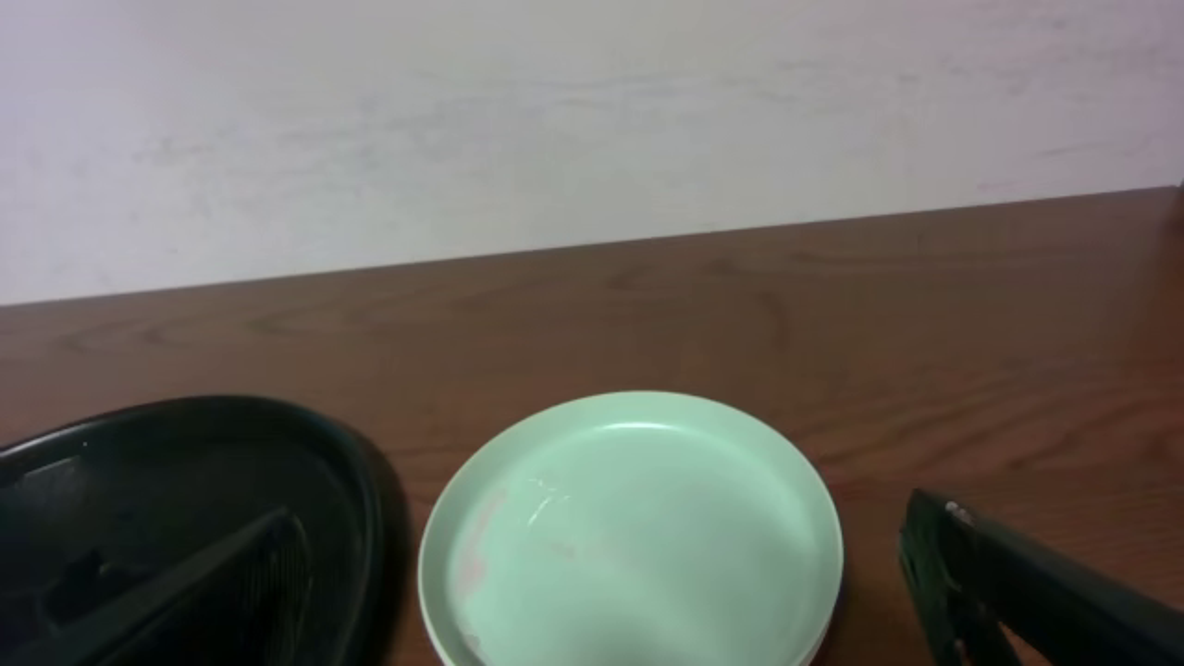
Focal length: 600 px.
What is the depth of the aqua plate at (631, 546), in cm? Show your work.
Actual size ≈ 19.0 cm
Opposite edges: (426, 529), (838, 529)
Size in the image = 838 - 426 = 412 px
Distance = focal length * actual size / size in the image = 600 * 19.0 / 412 = 27.7 cm
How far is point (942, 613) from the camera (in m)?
0.085
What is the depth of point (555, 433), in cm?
34.3
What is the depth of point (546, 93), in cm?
54.8
